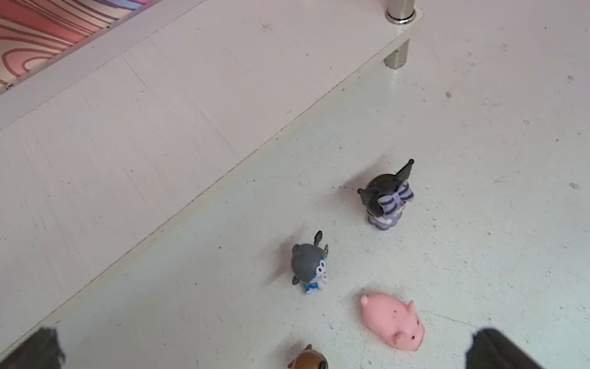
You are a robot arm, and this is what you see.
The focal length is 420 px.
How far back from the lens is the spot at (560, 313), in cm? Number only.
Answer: 36.0
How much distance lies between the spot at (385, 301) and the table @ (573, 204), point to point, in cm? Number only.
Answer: 19.3
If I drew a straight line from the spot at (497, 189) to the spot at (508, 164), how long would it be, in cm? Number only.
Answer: 2.9
